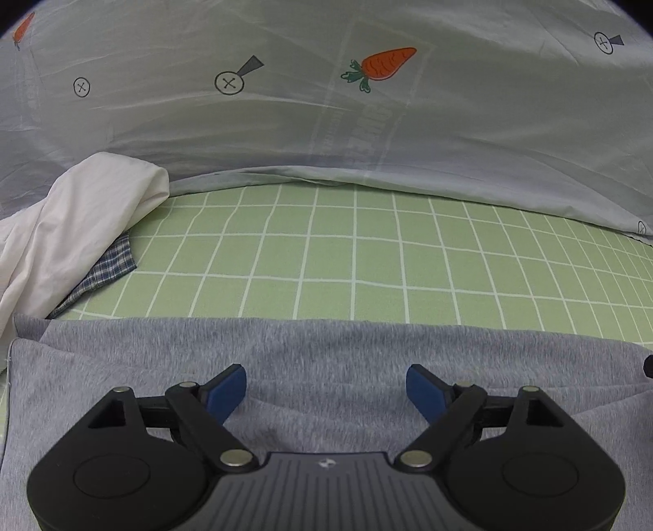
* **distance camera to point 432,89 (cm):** 23
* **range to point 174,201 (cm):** 29
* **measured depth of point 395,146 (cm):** 28
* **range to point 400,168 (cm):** 30
